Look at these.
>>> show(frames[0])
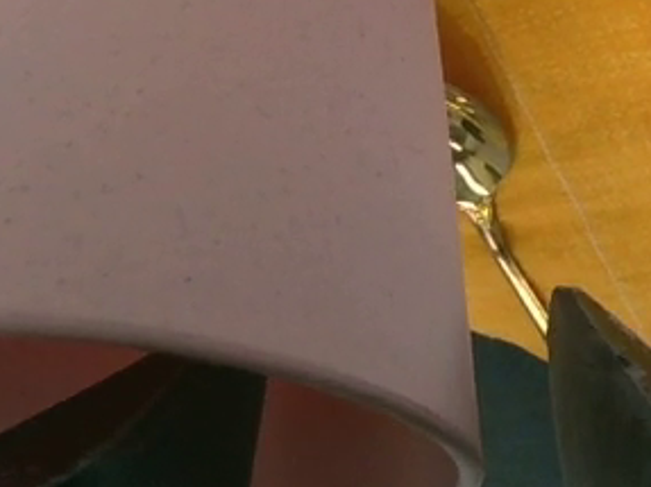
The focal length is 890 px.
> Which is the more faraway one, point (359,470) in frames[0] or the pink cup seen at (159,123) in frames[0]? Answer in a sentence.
Point (359,470) in frames[0] is more distant.
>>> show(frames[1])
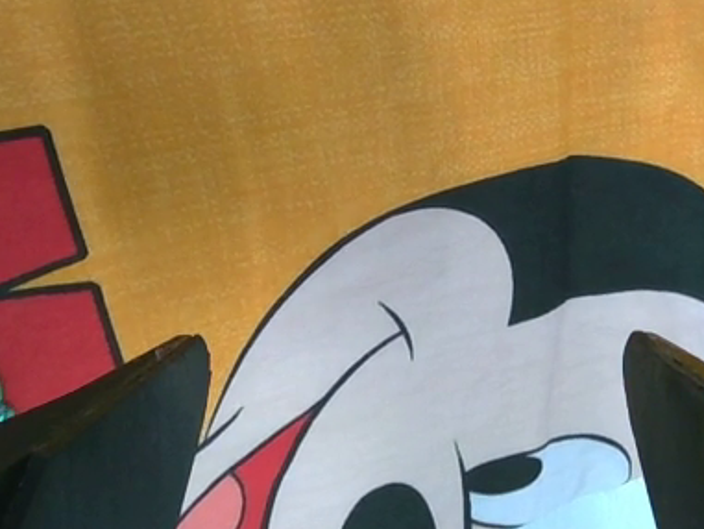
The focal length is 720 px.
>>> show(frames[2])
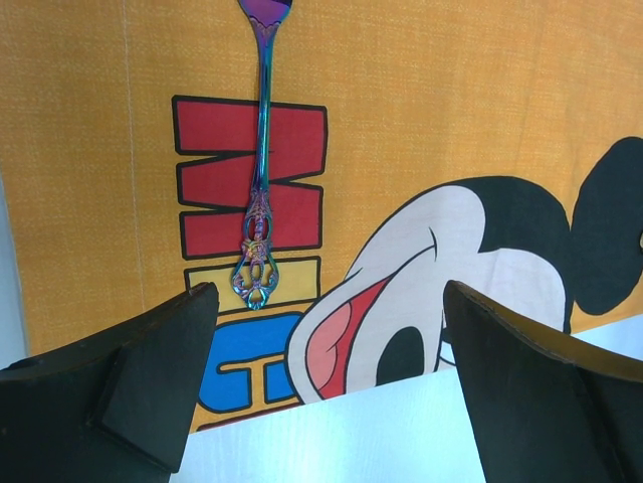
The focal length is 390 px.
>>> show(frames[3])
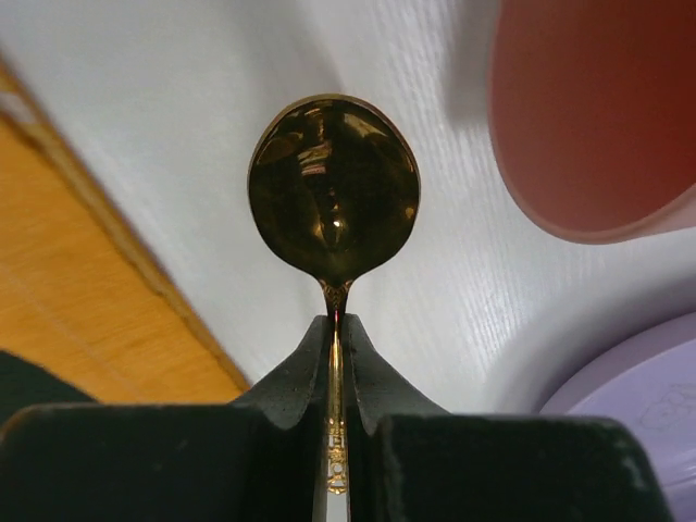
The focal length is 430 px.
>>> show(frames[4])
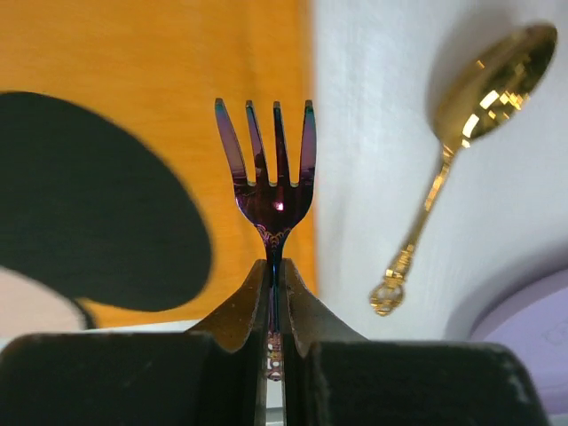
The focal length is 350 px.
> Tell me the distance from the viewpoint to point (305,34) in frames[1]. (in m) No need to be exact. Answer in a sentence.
That's 0.18 meters.
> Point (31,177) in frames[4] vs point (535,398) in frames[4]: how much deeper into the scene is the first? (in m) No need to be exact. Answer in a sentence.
The gap is 0.16 meters.
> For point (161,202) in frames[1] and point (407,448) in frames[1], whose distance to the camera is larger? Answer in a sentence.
Point (407,448) in frames[1], it's more distant.
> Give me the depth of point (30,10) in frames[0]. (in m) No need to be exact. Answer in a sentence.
Its depth is about 0.11 meters.
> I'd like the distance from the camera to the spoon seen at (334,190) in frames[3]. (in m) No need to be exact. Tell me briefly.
Around 0.12 meters.
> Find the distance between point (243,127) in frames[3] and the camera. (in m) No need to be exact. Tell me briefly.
Approximately 0.14 meters.
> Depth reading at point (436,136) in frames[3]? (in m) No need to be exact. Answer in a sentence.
The depth is 0.14 meters.
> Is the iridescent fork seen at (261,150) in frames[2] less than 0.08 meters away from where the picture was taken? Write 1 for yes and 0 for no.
0
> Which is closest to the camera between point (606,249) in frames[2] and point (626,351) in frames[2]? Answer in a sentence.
That would be point (606,249) in frames[2].
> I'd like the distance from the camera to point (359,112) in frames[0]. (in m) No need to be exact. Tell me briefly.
Roughly 0.11 meters from the viewpoint.
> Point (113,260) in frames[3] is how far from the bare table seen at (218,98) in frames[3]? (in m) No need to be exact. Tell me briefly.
0.07 meters
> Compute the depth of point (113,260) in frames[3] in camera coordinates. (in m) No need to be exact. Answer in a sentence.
That's 0.16 meters.
